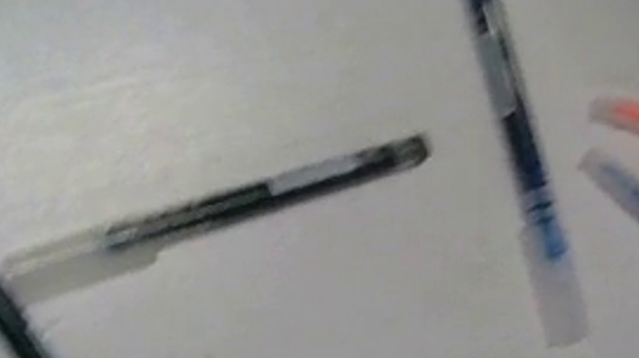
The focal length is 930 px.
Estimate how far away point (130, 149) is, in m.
0.286
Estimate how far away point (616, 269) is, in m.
0.347
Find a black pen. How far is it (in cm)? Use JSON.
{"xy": [340, 173], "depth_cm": 30.6}
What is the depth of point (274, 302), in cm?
30.0
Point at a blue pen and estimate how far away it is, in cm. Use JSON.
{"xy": [635, 196], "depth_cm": 35.0}
